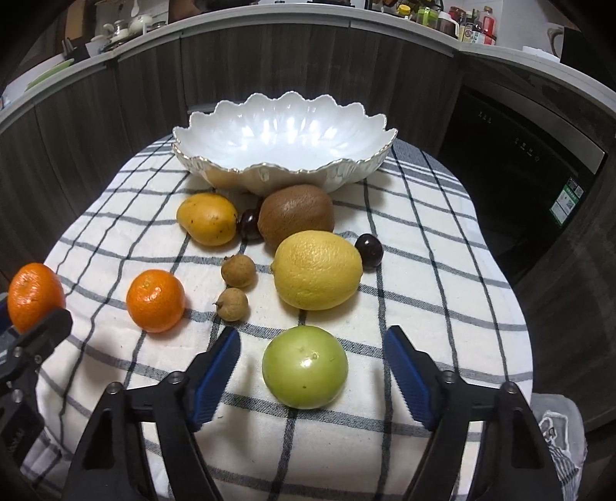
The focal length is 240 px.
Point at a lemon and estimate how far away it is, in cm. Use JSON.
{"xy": [317, 270], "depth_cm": 13.9}
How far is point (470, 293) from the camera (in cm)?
19.1
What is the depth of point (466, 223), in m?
0.261
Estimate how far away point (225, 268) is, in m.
0.165
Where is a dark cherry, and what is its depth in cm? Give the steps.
Location: (369, 246)
Endpoints: (363, 234), (377, 266)
Apparent size = sqrt((377 - 363)^2 + (266 - 234)^2) = 35 px
True size: about 2.8 cm
Distance from the camera = focal length * true size / apparent size = 240 * 2.8 / 35 = 19.2 cm
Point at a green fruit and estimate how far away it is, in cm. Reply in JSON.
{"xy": [304, 369], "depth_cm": 10.4}
